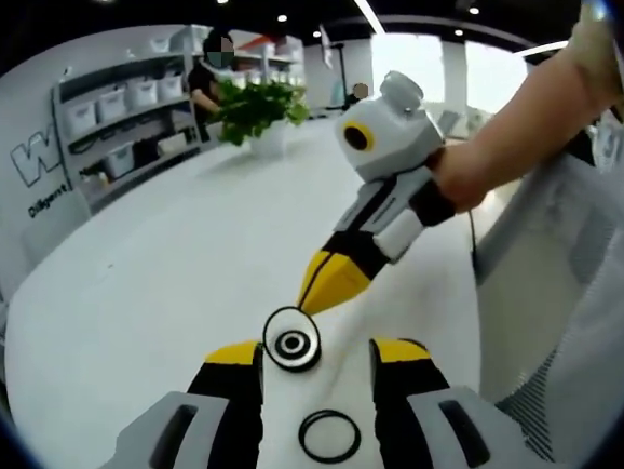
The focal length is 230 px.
(1) Give me the range from the camera to the spot at x=309, y=166. No need to be exact. Reply in plain English.
Solution: Its depth is about 0.62 metres.
(2) Which lies at the greater depth: the spot at x=266, y=308 or the spot at x=273, y=378? Reply in plain English.
Solution: It's the spot at x=266, y=308.
(3) Relative to the spot at x=401, y=211, how far back does the spot at x=287, y=153 sit? No need to be exact. Reply in plain English.
Solution: Depth difference is 0.65 metres.
(4) Of the two, the spot at x=212, y=290 and the spot at x=436, y=404, which is closest to the camera? Reply in plain English.
Solution: The nearer one is the spot at x=436, y=404.
(5) What is the distance between the spot at x=287, y=153 and the spot at x=436, y=404, measured point to point? No need to be exact. Reply in plain English.
Solution: It comes to 0.82 metres.
